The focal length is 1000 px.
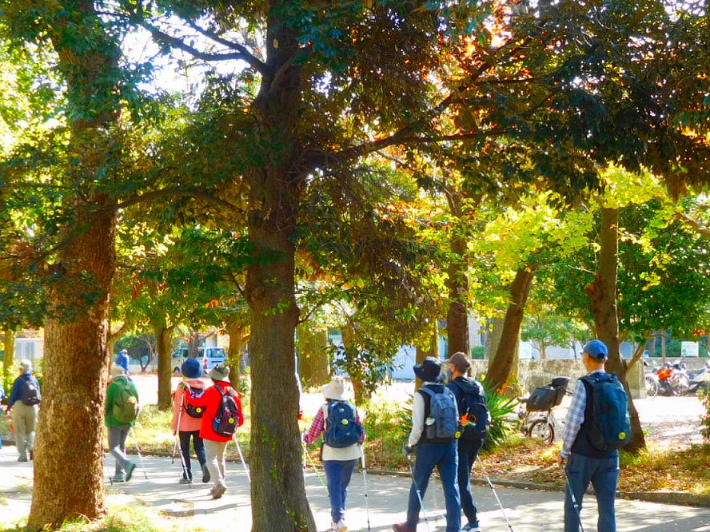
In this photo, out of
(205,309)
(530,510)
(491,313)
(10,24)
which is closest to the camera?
(10,24)

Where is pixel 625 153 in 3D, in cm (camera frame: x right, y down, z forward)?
(240, -100, 883)

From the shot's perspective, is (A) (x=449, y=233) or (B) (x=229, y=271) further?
(A) (x=449, y=233)

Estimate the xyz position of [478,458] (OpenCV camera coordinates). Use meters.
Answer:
(2.05, 3.20, 16.56)

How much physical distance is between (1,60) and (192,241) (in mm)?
6614

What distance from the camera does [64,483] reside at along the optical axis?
33.9 feet

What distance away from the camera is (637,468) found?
14.8m

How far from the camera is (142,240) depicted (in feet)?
35.3

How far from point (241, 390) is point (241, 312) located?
16.3 meters

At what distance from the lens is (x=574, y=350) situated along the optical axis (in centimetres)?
5607

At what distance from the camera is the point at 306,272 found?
9685mm

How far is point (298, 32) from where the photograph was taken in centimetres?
826

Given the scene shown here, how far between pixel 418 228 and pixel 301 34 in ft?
12.5

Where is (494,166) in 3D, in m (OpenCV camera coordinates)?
(1.27, -0.90, 9.09)

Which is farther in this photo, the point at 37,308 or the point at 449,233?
the point at 449,233

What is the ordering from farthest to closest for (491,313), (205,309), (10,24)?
(491,313)
(205,309)
(10,24)

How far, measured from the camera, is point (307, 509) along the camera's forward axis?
877cm

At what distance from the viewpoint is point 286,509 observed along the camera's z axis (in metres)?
8.54

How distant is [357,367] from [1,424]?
1847 centimetres

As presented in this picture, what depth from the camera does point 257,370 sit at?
859 cm

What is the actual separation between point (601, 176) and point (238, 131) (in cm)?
627

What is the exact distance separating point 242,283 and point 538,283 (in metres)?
17.8

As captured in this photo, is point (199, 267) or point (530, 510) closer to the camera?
point (199, 267)
